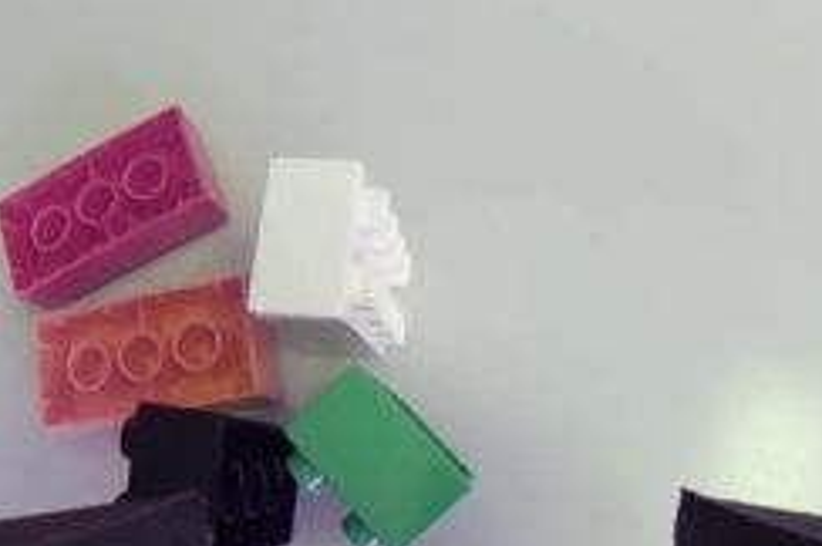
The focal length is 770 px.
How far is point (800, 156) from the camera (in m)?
0.21
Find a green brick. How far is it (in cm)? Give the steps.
Position in the image: (382, 460)
Endpoints: (314, 401), (430, 528)
Size in pixels = √((430 - 314)² + (528 - 401)²) = 172 px
Actual size ≈ 3.1 cm
Depth = focal length × actual size / size in pixels = 770 × 3.1 / 172 = 13.9 cm
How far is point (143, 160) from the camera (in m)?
0.20
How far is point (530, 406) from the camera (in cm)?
19.7
